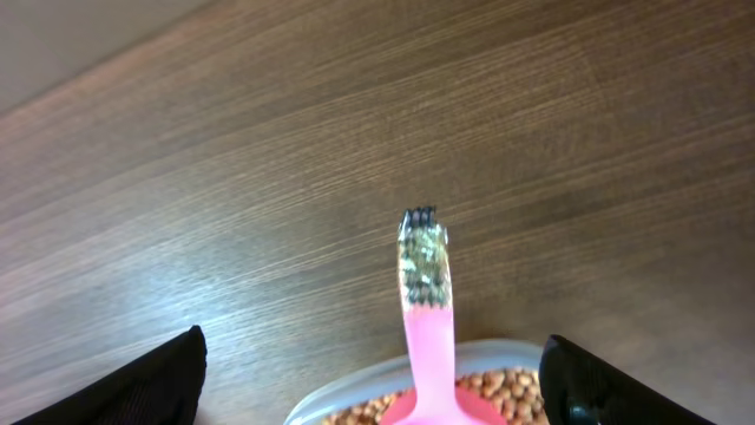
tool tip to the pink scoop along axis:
2 in
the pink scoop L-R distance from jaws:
right by 1 in
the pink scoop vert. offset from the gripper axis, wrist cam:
down by 3 in
